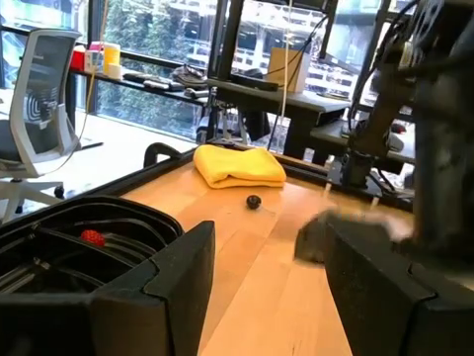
Input: How far off is the small red strawberry near (91, 235) from the hand's fingertips?
(A) 145.6 cm (B) 66.9 cm (C) 316.8 cm (D) 30.7 cm
Output: D
